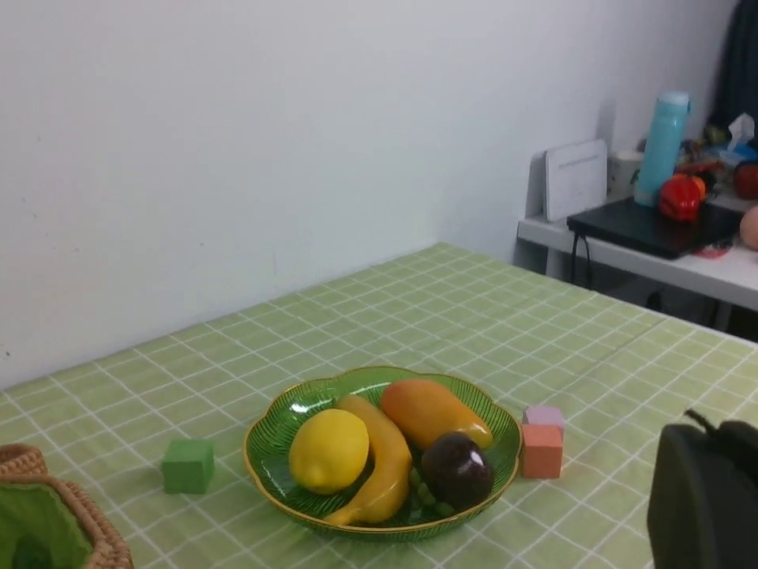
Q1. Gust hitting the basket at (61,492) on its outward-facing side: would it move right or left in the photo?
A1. right

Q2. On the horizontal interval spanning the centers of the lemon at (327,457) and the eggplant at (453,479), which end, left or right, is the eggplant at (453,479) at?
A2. right

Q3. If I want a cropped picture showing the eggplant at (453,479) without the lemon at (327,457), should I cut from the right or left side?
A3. left

